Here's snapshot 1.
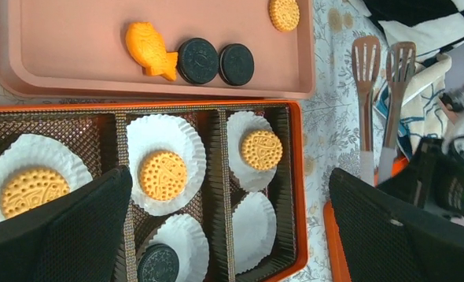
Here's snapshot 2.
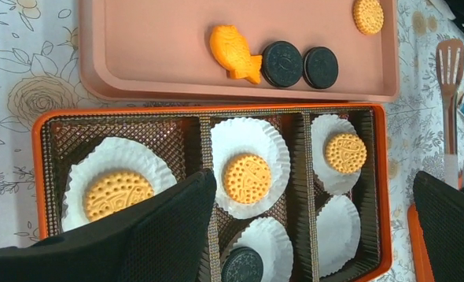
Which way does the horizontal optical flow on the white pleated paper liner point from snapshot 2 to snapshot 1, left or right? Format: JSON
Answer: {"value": "left"}
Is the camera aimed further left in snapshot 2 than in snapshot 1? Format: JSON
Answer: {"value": "yes"}
